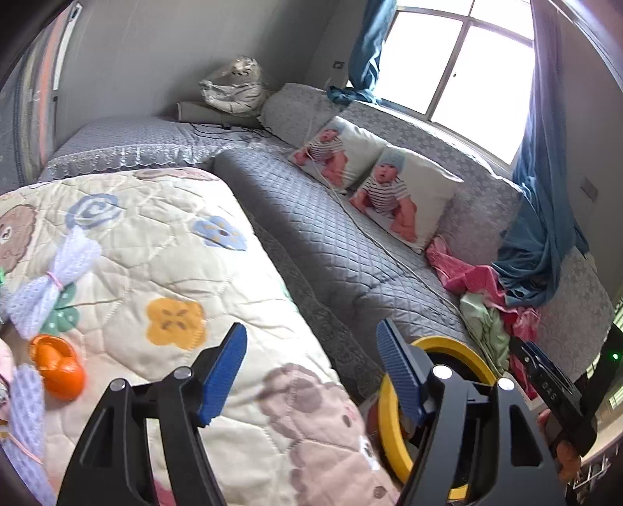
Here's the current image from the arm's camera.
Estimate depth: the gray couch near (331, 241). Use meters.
0.656 m.
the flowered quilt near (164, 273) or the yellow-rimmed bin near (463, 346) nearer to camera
The flowered quilt.
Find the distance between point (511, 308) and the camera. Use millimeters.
521 mm.
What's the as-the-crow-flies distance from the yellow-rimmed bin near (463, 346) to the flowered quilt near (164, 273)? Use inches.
18.3 in.
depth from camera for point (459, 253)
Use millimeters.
875 mm.
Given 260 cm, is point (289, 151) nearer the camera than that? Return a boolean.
True
